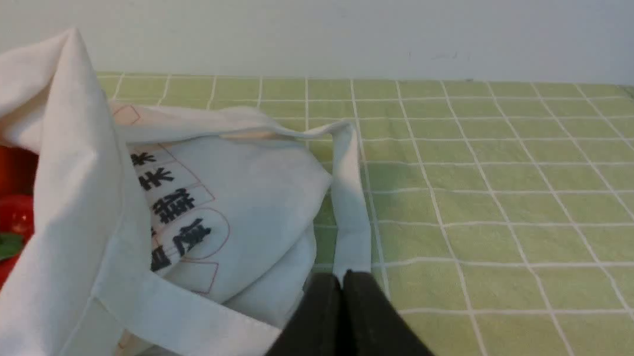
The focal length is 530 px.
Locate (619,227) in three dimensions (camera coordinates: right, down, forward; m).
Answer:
(0.209, 0.034, 0.373)

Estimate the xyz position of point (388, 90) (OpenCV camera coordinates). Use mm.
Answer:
(70, -86, 518)

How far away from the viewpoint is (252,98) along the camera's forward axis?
19.15 inches

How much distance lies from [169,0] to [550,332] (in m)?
0.392

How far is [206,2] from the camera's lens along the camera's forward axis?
1.540 ft

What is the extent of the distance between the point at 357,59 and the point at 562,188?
0.719ft

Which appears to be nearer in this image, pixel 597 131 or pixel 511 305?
pixel 511 305

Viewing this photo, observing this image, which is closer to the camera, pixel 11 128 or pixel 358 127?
pixel 11 128

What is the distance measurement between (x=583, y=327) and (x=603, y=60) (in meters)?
0.328

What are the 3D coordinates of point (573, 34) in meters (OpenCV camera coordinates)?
(0.242, -0.135, 0.505)

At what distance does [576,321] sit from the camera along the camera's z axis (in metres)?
0.304

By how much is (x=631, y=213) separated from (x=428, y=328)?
0.197 metres

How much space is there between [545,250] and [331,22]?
0.270m

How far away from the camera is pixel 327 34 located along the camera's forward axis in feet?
1.622

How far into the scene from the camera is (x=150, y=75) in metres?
0.512

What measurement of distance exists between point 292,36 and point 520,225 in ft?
0.863

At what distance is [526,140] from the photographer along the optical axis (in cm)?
45.9

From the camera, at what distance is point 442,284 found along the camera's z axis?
1.052 feet

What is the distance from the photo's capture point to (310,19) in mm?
484

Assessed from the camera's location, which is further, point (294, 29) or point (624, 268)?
point (294, 29)

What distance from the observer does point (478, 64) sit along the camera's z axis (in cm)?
52.3
